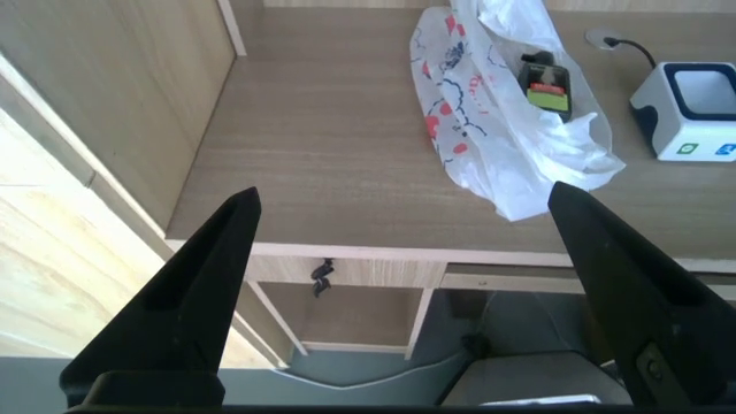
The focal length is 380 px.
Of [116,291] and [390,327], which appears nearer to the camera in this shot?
[116,291]

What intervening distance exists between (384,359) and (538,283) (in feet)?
1.965

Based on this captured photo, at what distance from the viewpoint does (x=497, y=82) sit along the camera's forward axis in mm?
374

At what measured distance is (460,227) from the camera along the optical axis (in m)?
0.415

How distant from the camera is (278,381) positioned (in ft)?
3.205

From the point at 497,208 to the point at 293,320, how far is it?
573 mm

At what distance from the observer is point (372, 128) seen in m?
0.498

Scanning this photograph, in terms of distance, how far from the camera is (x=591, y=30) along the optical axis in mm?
617

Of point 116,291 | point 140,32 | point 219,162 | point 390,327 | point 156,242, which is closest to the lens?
point 140,32

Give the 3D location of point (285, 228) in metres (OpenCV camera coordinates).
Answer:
(-0.090, 0.014, 0.414)

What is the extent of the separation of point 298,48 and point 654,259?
0.599 metres

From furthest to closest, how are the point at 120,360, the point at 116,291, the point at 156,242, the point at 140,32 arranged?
the point at 116,291 > the point at 156,242 > the point at 140,32 > the point at 120,360

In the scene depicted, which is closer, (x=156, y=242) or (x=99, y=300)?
(x=156, y=242)

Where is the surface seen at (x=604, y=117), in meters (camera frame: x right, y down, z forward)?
(0.289, -0.120, 0.465)

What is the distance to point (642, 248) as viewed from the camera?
93mm

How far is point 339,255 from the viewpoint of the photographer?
0.414 meters

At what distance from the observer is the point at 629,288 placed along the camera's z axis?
0.294 feet

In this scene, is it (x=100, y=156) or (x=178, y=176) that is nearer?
(x=100, y=156)

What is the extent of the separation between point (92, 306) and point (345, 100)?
479 mm

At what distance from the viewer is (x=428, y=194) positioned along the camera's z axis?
43.9 cm

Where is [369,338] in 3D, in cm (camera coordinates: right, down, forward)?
(0.3, 30.0, 92.8)

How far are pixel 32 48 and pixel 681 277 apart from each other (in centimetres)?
35.8

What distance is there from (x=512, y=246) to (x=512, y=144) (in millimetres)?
106
